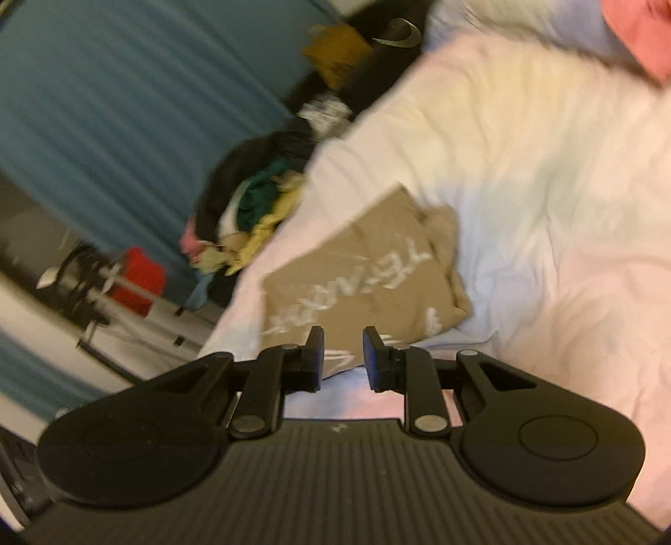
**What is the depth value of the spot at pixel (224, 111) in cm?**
about 132.9 centimeters

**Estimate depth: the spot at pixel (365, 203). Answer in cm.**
about 44.8 centimeters

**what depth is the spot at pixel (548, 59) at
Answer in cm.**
about 33.3 centimeters

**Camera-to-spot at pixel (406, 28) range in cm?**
about 90.3 centimeters

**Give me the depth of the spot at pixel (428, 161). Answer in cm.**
about 40.4 centimeters

